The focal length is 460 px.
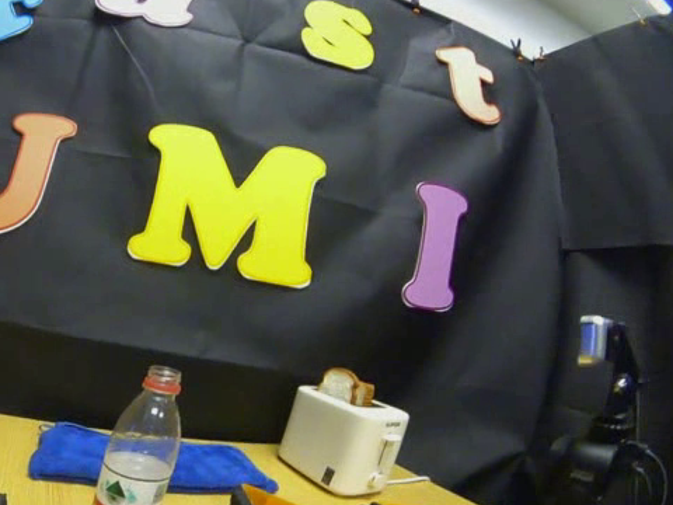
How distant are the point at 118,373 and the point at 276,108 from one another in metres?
0.635

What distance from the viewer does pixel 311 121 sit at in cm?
88.8

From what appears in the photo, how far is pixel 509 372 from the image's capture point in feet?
3.197

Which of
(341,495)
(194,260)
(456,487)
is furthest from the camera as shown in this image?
(456,487)

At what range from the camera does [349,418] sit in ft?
2.032

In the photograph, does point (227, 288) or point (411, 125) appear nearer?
point (227, 288)

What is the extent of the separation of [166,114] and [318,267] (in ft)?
1.370

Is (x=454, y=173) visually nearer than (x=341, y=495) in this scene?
No

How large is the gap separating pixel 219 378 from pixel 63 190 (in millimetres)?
446

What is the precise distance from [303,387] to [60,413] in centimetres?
41.2

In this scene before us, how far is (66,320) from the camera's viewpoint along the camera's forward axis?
1.903ft

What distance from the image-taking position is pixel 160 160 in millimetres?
717

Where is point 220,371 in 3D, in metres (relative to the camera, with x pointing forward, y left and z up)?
(0.702, 0.186, -0.223)

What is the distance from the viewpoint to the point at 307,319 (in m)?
0.794

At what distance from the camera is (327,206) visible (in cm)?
85.5

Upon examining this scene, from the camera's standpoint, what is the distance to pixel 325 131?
35.41 inches

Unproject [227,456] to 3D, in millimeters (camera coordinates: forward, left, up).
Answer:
(570, 136, -330)

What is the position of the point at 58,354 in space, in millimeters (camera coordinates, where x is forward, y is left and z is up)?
(568, 418, -176)

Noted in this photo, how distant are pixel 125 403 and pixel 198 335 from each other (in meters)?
0.174

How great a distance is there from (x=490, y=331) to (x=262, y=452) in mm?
595

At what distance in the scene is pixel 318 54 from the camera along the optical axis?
94.7 cm

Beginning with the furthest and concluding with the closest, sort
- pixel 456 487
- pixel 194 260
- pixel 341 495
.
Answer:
1. pixel 456 487
2. pixel 194 260
3. pixel 341 495
